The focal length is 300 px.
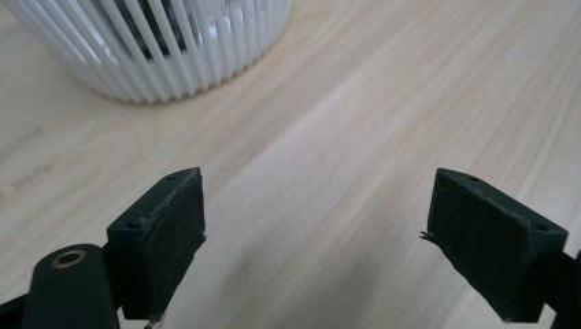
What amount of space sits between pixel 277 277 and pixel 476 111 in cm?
13.9

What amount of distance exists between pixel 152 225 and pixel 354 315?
0.281 ft

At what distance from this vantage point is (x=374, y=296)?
11.7 cm

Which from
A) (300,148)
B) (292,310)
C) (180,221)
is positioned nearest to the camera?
(180,221)

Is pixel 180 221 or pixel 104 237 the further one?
pixel 104 237

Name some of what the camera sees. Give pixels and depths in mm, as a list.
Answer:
- basket (154, 44): 128 mm

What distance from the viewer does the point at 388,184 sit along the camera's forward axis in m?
0.14

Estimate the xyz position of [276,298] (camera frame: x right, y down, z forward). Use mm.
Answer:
(-5, 53, 117)

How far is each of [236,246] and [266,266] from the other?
1.6 cm

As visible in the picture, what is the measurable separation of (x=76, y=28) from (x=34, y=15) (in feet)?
0.05

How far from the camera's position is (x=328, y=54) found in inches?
7.35

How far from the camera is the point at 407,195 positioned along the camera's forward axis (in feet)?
0.45

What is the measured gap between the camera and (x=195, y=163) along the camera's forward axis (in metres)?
0.15

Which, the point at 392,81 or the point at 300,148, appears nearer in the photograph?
the point at 300,148

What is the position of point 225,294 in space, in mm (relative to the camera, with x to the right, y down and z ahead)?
(-25, 52, 118)

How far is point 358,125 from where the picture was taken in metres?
0.16

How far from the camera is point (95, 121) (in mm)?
161

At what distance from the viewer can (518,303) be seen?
66mm
